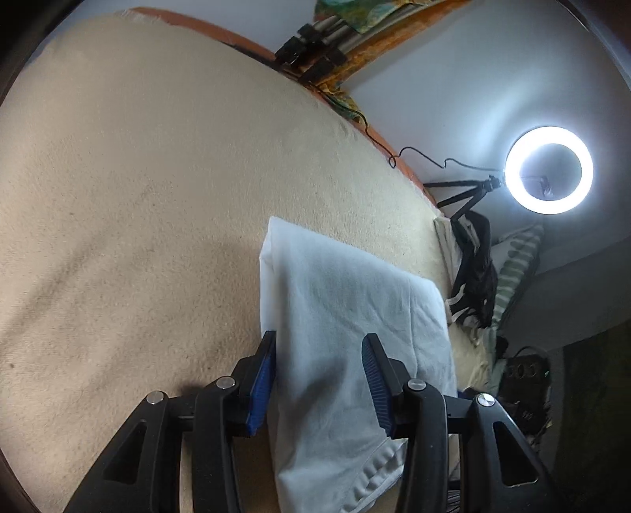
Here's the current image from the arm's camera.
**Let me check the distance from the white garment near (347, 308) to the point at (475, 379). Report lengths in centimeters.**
approximately 52.2 centimetres

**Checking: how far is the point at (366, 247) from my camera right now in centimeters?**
approximately 22.1 centimetres

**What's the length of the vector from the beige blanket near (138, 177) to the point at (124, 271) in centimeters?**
approximately 4.9 centimetres

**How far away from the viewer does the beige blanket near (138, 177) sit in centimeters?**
approximately 9.1 centimetres

